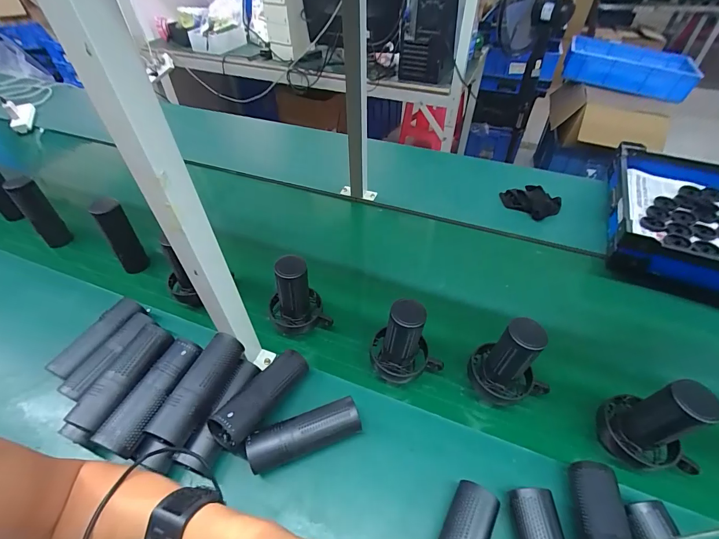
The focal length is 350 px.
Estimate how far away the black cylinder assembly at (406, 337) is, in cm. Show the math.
Opposite edges: (393, 302), (417, 377)
Physical size ~ 12.8 cm
Size in the image = sqrt((417 - 393)**2 + (377 - 302)**2) = 79 px
Depth = focal length * physical size / size in the image = 350 * 12.8 / 79 = 56.7 cm
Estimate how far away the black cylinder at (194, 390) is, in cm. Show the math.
Opposite edges: (237, 340), (163, 441)
Physical size ~ 18.3 cm
Size in the image = sqrt((237 - 163)**2 + (441 - 340)**2) = 125 px
Depth = focal length * physical size / size in the image = 350 * 18.3 / 125 = 51.2 cm
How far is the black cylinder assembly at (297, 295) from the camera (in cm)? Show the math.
Opposite edges: (275, 261), (308, 331)
Physical size ~ 13.7 cm
Size in the image = sqrt((308 - 275)**2 + (331 - 261)**2) = 77 px
Depth = focal length * physical size / size in the image = 350 * 13.7 / 77 = 62.3 cm
